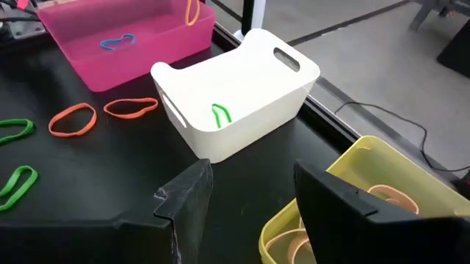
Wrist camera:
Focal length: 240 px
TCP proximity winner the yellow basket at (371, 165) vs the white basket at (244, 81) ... the yellow basket
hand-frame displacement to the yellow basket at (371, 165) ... 153 mm right, then 83 mm down, then 154 mm forward
